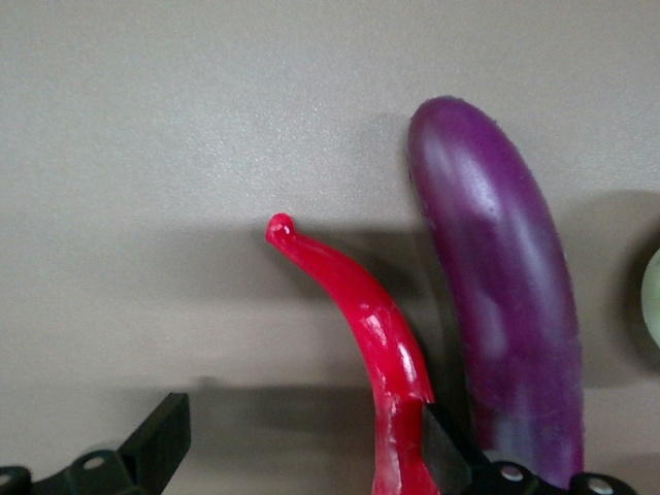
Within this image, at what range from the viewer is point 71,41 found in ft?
0.48

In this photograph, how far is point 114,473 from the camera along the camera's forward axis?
0.325ft

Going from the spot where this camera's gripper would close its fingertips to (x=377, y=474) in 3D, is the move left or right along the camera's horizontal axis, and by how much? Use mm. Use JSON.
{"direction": "right", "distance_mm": 27}

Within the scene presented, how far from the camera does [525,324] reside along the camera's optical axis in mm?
125

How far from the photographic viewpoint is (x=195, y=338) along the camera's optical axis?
0.16m

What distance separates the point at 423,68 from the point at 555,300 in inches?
3.79

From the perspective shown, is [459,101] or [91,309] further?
[91,309]

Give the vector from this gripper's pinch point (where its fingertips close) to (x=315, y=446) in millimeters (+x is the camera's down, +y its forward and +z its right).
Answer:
(20, 4, 3)

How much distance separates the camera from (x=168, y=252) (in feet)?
0.51

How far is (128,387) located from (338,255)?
0.10 metres

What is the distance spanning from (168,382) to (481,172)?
0.466 feet

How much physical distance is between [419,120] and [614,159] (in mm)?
90

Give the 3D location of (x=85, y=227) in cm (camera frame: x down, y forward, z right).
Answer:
(-1.0, 15.4, -9.6)

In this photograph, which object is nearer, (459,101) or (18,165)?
(459,101)

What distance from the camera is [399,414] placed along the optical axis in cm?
14.0

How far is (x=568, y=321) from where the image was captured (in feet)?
0.42

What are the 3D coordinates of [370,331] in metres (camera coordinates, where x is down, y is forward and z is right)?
(0.028, 0.143, 0.013)

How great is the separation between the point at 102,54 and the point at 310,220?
0.10m

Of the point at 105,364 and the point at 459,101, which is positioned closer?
the point at 459,101

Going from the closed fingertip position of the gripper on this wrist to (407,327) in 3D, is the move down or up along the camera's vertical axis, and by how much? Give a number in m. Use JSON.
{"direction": "up", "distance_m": 0.034}

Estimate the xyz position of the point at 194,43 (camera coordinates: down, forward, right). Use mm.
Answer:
(-78, 148, -52)

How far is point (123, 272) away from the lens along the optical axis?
0.513 feet

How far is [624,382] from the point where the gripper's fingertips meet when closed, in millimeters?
136

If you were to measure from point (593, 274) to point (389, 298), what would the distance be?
89 millimetres

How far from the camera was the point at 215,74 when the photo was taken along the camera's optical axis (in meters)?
0.15
